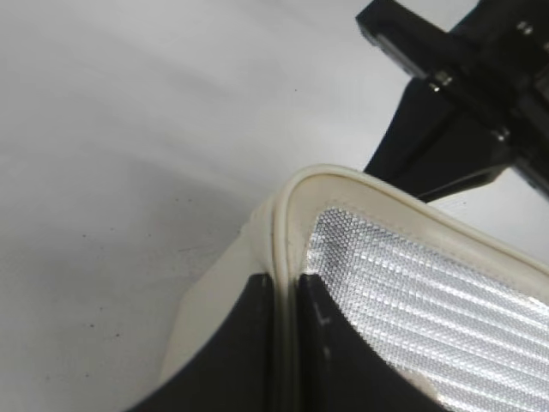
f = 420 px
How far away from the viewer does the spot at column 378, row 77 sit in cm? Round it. Roughly 36 cm
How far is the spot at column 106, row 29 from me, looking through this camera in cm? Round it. Roughly 29 cm
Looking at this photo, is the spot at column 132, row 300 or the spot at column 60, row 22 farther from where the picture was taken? The spot at column 60, row 22
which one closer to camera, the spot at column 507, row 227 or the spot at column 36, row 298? The spot at column 36, row 298
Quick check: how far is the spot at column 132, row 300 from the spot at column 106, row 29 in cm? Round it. Roughly 18 cm
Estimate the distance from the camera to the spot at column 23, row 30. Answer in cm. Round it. Roughly 27 cm
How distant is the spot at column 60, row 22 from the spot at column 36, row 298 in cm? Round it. Roughly 18 cm
